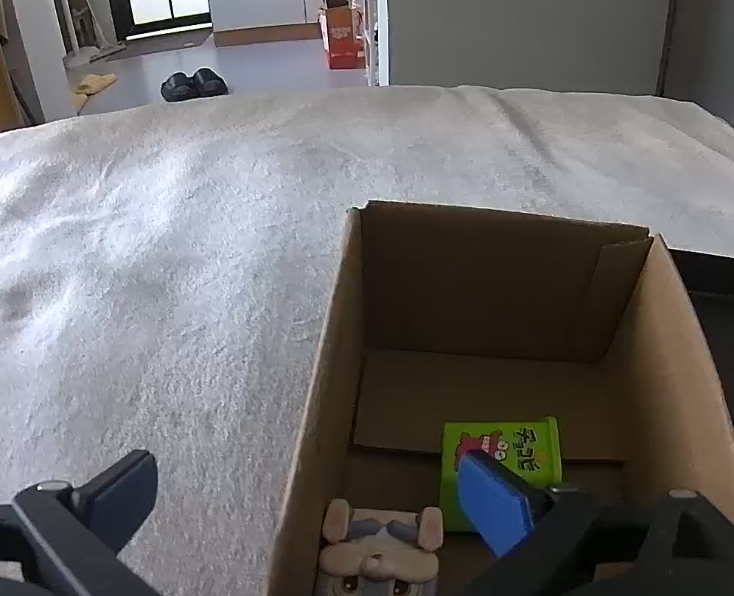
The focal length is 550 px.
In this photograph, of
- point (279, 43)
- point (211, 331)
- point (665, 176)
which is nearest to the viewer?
point (211, 331)

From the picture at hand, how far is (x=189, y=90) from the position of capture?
6.154ft

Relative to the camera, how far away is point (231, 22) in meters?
2.44

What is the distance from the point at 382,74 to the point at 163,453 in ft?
5.24

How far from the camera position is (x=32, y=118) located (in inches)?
56.33

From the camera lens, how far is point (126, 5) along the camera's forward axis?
8.718ft

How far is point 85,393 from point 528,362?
25.4 cm

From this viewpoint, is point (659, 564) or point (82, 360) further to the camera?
point (82, 360)

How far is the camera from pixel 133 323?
0.33m

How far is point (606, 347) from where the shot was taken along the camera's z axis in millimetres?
283

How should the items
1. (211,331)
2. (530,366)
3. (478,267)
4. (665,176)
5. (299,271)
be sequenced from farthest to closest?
1. (665,176)
2. (299,271)
3. (211,331)
4. (530,366)
5. (478,267)

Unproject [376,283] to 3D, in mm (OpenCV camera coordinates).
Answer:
(5, -7, 273)

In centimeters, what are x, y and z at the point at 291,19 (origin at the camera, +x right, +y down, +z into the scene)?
(-34.0, -137.9, 243.9)

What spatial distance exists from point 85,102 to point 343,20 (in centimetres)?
112.6

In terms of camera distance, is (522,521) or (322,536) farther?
(322,536)

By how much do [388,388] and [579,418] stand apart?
10.2 cm

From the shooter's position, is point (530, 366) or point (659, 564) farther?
point (530, 366)

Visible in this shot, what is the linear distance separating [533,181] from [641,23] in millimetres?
1367

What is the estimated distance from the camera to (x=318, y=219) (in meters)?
0.44

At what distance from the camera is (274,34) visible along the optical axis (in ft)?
8.09

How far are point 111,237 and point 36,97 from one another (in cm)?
140.7

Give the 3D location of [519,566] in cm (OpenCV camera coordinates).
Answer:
(2.3, 3.9, 7.1)

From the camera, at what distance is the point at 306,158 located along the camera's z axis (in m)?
0.53
